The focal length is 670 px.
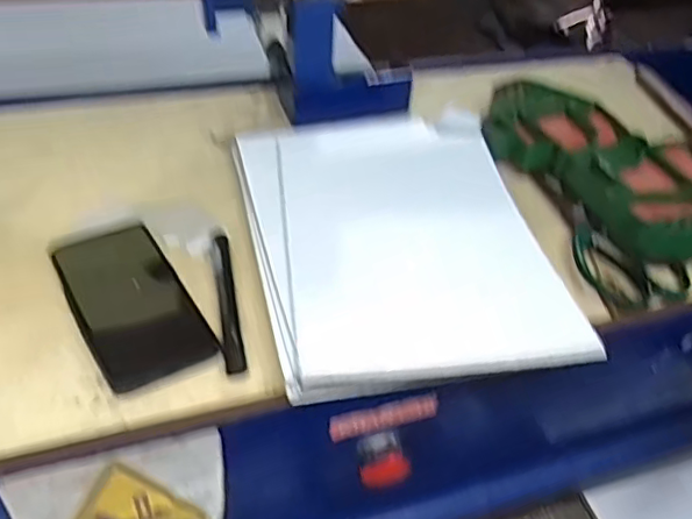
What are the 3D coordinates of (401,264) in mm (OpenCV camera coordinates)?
(43, 4, 514)

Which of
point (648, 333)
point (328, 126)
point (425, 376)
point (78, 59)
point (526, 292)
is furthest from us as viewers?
point (78, 59)

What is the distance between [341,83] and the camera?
674 millimetres

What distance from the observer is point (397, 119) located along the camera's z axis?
0.697 metres

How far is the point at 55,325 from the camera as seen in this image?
19.38 inches

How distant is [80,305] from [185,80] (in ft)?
3.774

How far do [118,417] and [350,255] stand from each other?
0.659 feet

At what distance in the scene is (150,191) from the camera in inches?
24.08

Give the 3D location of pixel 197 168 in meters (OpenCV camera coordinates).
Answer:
(-0.138, -0.085, 0.634)

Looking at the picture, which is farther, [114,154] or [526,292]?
[114,154]

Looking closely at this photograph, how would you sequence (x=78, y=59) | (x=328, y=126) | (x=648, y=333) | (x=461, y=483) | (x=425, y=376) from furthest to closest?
(x=78, y=59)
(x=328, y=126)
(x=461, y=483)
(x=648, y=333)
(x=425, y=376)

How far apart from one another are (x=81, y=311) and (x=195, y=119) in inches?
10.81

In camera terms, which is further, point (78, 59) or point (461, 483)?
point (78, 59)

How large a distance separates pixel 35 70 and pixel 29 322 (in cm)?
124.5

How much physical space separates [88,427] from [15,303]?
133mm

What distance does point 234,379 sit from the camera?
1.504 ft

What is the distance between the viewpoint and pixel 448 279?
0.498 m

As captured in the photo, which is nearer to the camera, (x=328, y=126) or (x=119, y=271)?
(x=119, y=271)

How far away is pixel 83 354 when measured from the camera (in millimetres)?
472

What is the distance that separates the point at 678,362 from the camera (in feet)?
1.852

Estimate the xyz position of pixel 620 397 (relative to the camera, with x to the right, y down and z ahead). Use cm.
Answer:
(24.5, 12.3, 58.7)

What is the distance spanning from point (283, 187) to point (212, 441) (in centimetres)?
22.8

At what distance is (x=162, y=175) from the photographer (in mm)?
626
